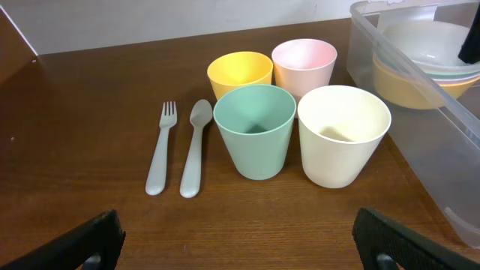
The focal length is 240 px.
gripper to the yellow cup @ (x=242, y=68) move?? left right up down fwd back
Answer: 0.002 m to the right, then 0.011 m up, then 0.255 m forward
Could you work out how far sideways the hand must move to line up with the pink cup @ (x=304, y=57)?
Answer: 0.084 m to the right
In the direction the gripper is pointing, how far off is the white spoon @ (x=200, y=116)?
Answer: 0.258 m
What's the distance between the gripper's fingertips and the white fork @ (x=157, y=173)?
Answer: 0.218 m
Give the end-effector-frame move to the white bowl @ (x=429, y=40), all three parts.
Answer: 0.260 m to the right, then 0.044 m up, then 0.286 m forward
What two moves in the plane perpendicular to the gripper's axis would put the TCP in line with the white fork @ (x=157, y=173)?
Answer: 0.099 m to the left, then 0.096 m down
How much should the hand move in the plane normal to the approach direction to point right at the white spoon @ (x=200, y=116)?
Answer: 0.058 m to the left, then 0.058 m down
